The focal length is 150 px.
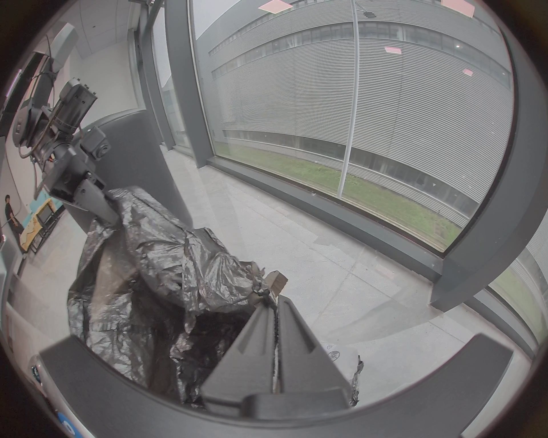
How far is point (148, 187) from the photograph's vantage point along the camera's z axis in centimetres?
28.3
